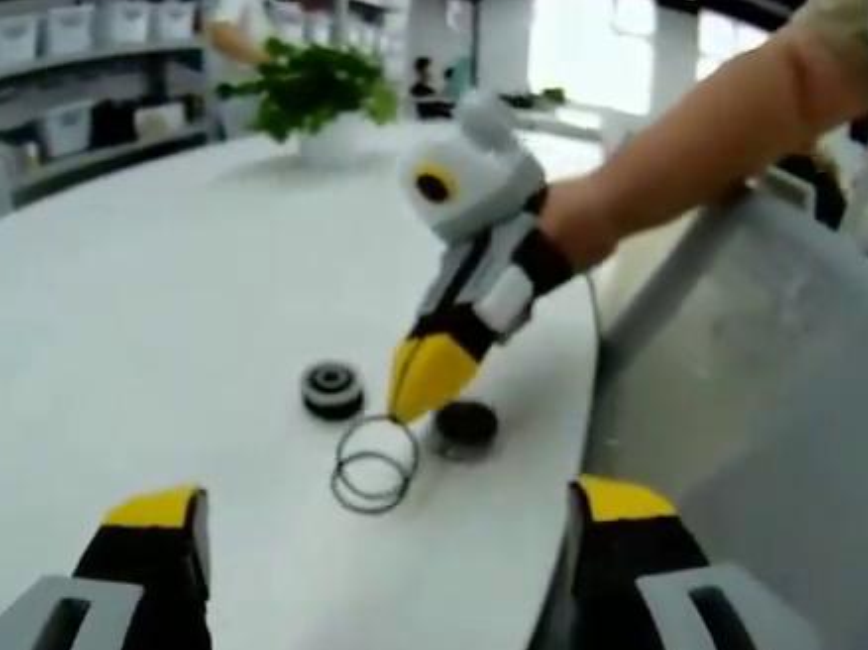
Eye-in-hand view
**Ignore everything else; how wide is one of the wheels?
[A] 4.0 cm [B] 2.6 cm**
[A] 4.0 cm

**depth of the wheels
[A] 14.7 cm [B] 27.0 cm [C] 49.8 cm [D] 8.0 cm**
[B] 27.0 cm

